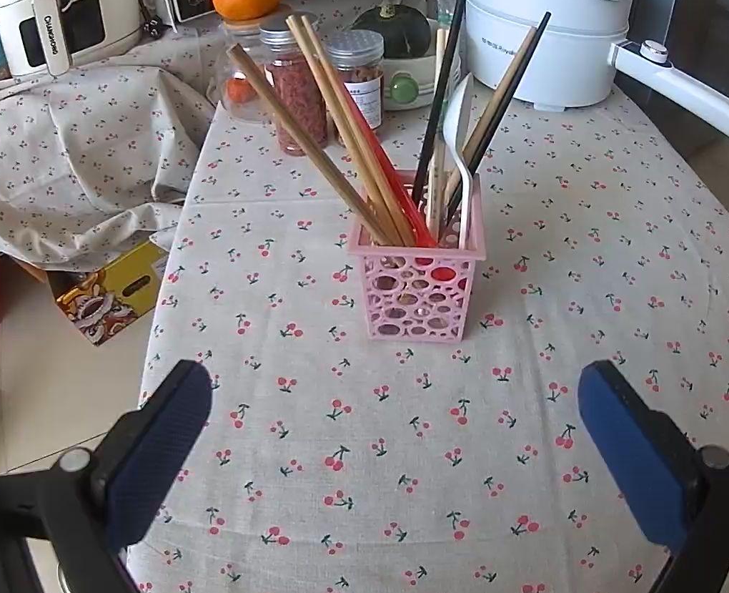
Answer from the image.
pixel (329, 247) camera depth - 37.8 centimeters
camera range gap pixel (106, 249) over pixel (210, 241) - 23.6 centimeters
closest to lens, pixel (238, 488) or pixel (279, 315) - pixel (238, 488)
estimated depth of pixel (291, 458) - 27.3 centimeters
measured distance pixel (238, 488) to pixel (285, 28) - 37.4 centimeters
